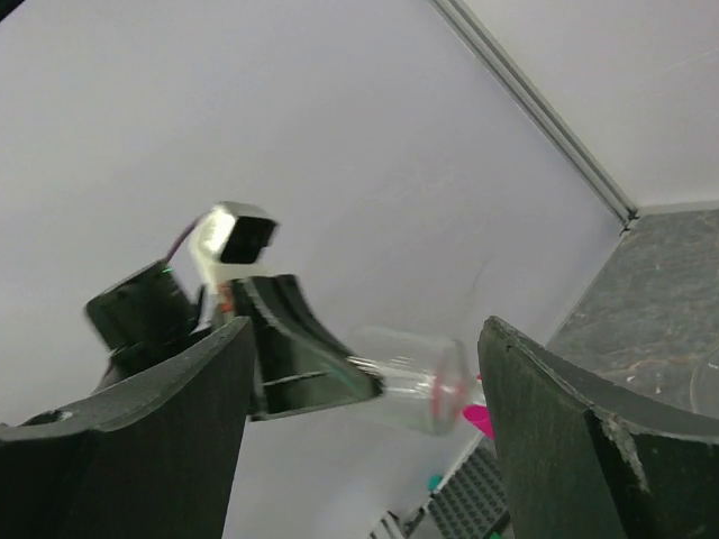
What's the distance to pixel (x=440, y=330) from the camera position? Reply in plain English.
It's about 85.8 centimetres away.

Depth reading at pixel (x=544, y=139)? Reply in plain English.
Approximately 89.0 centimetres.

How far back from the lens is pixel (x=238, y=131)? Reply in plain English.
It's 74.3 centimetres away.

